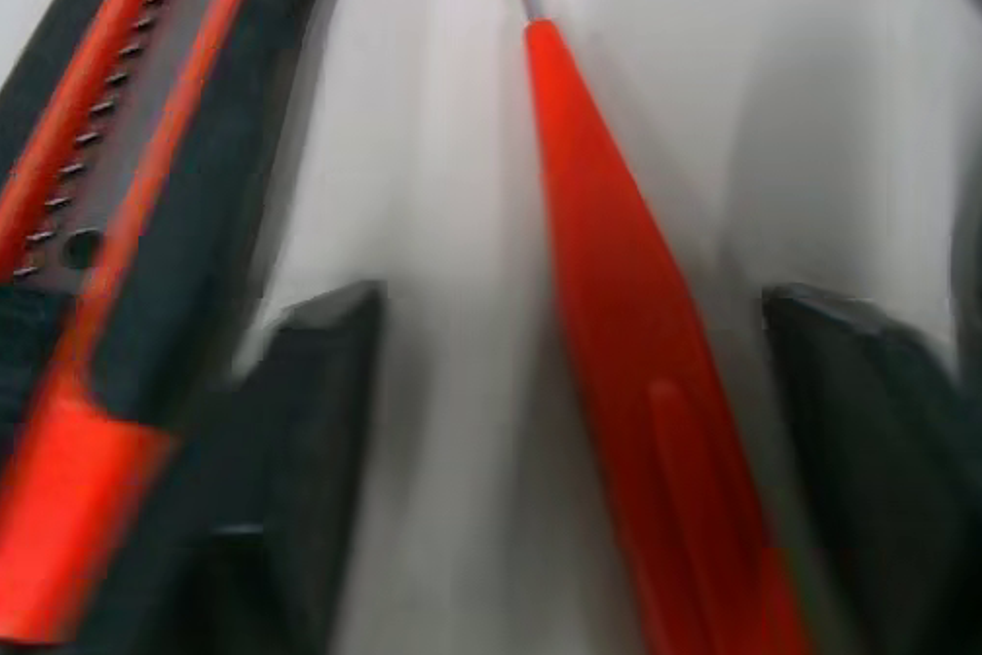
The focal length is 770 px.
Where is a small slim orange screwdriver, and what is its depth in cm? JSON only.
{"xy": [640, 365], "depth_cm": 9.6}
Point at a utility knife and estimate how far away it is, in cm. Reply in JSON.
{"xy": [106, 248], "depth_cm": 9.0}
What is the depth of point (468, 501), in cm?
9.2
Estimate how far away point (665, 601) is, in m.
0.09
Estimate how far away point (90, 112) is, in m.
0.10
